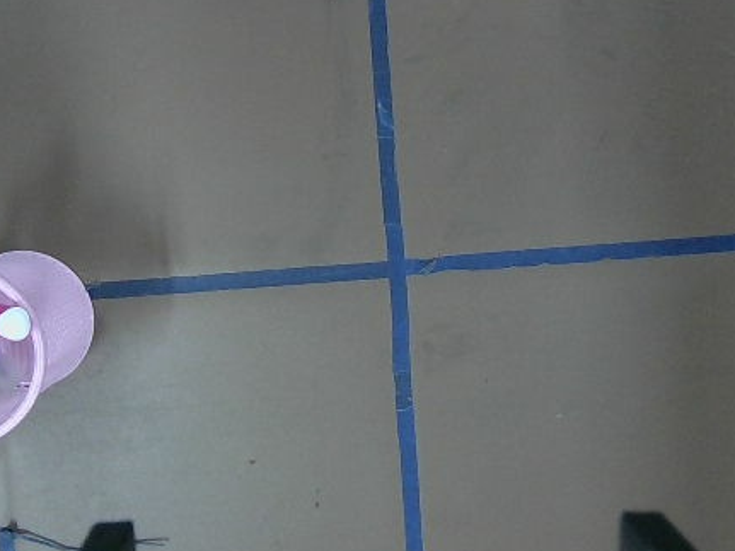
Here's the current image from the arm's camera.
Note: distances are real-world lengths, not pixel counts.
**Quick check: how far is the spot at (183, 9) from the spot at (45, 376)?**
About 0.218 m.

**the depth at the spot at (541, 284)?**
About 0.474 m.

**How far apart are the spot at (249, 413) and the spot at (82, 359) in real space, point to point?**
About 0.102 m.

